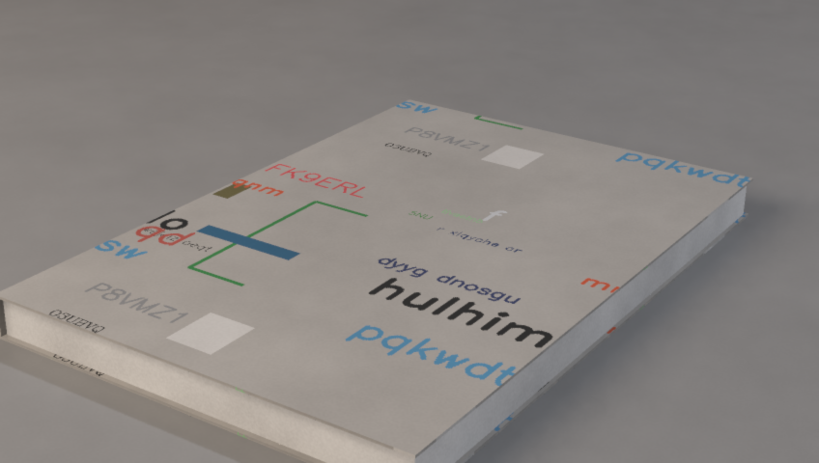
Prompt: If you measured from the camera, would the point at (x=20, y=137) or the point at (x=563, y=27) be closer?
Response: point at (x=20, y=137)

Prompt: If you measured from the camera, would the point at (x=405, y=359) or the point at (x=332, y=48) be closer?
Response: point at (x=405, y=359)

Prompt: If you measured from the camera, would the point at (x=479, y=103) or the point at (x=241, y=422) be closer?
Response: point at (x=241, y=422)

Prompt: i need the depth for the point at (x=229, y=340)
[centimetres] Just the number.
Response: 41.9

